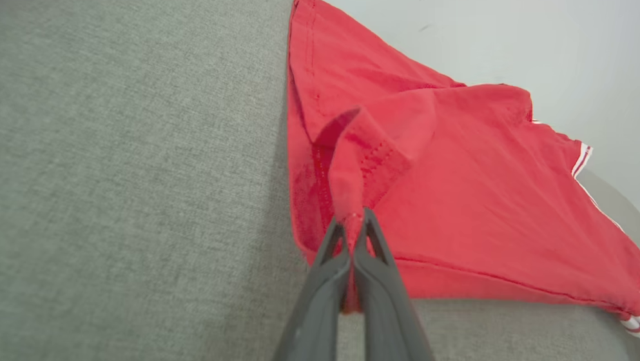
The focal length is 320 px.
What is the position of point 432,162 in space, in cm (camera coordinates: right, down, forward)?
(7.7, -1.3, 21.2)

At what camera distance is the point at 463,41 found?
518 mm

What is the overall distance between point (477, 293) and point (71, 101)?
0.212 m

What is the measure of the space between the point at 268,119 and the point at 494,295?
16.1cm

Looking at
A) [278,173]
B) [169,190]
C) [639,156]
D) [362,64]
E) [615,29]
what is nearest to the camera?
[169,190]

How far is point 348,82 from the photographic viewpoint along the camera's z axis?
22.5cm

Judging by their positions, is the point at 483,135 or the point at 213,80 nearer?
the point at 213,80

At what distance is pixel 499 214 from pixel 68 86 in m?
0.248

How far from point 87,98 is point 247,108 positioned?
0.067 m

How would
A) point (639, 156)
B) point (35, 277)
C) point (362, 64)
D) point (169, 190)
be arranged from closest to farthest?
point (35, 277), point (169, 190), point (362, 64), point (639, 156)

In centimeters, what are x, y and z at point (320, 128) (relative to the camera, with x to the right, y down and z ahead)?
(0.0, -2.9, 17.8)

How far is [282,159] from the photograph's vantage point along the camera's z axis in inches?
6.23

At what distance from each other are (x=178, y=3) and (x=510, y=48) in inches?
21.36

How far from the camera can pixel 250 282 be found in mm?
121

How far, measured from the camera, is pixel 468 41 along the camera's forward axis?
518 mm

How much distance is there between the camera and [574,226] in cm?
25.2

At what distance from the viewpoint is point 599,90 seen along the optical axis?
1.851 feet

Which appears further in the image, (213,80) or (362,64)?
(362,64)

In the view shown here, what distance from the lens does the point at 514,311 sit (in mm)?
174

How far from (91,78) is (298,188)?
0.100m

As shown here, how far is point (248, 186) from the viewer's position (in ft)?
0.466

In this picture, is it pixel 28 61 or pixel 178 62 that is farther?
pixel 178 62

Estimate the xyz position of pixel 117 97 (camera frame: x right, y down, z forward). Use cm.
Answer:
(-8.7, -3.6, 14.0)
